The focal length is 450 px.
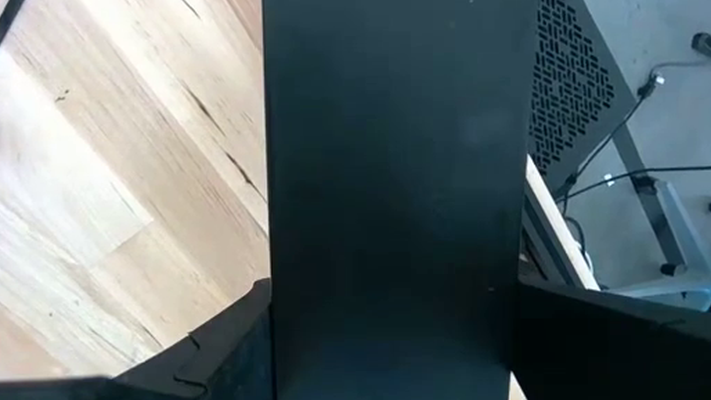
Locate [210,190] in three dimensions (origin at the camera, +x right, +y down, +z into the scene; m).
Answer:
(-0.083, -0.005, 0.255)

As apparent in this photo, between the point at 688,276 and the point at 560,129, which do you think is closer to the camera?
the point at 560,129

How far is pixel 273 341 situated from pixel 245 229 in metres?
0.19

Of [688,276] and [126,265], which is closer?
[126,265]

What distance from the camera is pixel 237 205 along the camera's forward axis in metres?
0.26

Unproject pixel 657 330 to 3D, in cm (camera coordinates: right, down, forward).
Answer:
(4.1, 1.8, 6.0)

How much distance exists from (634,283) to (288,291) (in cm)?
176.2

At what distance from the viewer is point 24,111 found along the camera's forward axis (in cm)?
22.1

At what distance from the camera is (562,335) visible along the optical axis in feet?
0.25

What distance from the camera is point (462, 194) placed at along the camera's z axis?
86 mm

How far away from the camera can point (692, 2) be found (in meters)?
1.51

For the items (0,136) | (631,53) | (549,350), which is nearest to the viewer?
(549,350)

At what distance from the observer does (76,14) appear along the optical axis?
0.739 ft

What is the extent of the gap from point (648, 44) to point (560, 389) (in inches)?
68.74

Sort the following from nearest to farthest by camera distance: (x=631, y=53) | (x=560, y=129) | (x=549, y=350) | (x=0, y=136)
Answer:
(x=549, y=350), (x=0, y=136), (x=560, y=129), (x=631, y=53)

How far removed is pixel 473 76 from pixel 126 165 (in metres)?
0.21

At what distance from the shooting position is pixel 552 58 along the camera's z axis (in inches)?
25.58

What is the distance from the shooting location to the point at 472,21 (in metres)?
0.08

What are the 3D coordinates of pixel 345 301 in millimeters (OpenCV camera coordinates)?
(-2, 20, 88)

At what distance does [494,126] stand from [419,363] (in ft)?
0.16

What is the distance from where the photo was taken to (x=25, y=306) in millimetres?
228

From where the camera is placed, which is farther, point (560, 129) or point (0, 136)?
point (560, 129)

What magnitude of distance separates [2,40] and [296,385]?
0.769 feet
